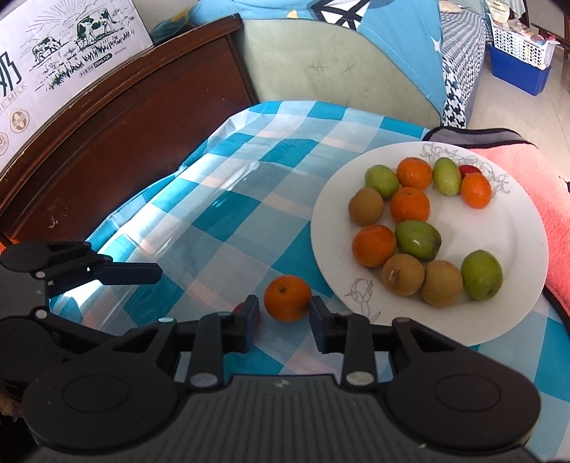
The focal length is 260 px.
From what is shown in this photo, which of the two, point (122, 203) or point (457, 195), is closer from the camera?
point (457, 195)

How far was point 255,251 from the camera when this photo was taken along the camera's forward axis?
22.7 cm

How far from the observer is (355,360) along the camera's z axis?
65mm

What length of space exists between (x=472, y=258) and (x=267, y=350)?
15.0 cm

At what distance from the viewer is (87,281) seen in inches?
6.14

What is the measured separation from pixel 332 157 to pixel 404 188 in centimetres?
11.9

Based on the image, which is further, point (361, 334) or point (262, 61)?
point (262, 61)

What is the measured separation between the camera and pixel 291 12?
0.850 feet

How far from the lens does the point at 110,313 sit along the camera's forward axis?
0.230m

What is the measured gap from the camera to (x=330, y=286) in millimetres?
172

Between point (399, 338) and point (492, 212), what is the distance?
181 millimetres

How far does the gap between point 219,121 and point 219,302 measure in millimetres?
315

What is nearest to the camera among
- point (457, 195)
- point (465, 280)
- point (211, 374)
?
point (211, 374)

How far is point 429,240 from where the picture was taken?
0.154 metres

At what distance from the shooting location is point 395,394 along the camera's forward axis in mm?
48

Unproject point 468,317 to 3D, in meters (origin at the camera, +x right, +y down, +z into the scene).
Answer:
(0.117, 0.048, 0.130)

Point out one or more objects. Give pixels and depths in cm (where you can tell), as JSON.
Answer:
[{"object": "milk carton", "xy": [54, 53]}, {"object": "loose orange", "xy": [287, 298], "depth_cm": 16.5}]

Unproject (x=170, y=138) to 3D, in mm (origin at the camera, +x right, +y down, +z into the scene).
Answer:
(-162, -148, 343)
